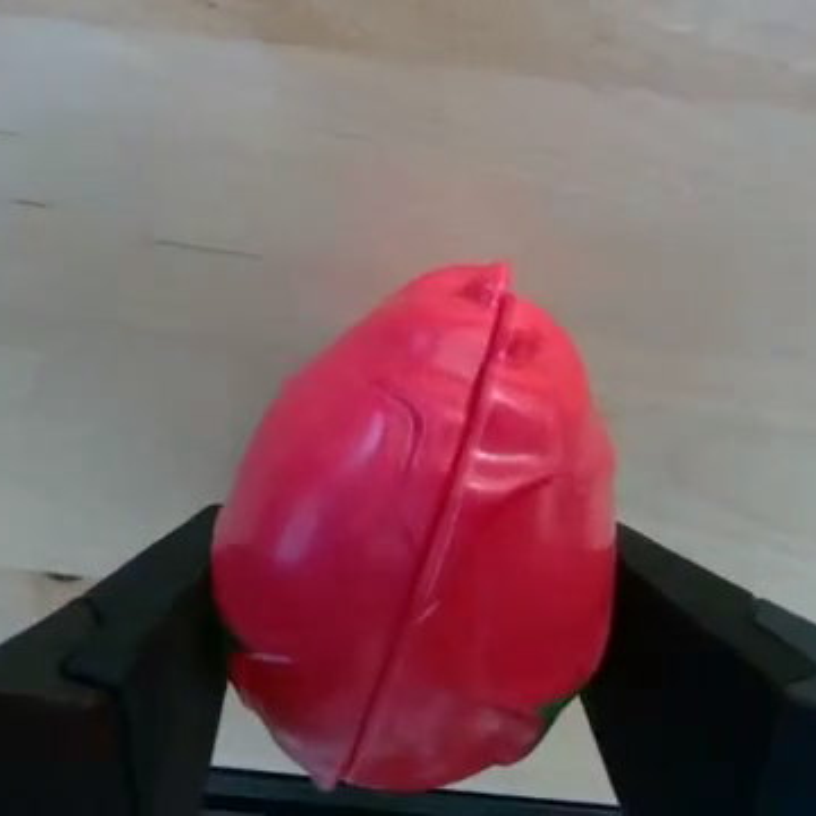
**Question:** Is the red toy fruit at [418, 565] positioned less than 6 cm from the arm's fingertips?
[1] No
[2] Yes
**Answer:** [2]

